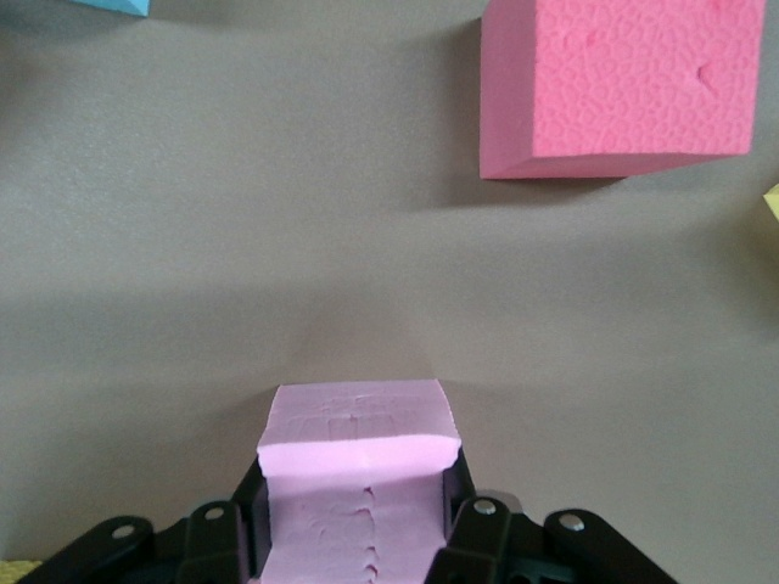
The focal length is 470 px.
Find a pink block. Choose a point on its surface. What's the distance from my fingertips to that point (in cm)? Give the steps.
Where the fingertips would meet: at (361, 465), depth ~ 16.4 cm
Pink block: at (356, 455), depth ~ 13.4 cm
Ahead = object depth - fingertip depth = 13.4 - 16.4 = -3.0 cm
Right of the fingertips ~ 0.0 cm
Down from the fingertips ~ -1.4 cm
Distance = sqrt(ahead**2 + right**2 + down**2) = sqrt((-3.0)**2 + 0.0**2 + (-1.4)**2) = 3.3 cm
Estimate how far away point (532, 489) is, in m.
0.202
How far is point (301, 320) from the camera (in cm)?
18.4
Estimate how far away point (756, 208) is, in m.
0.187
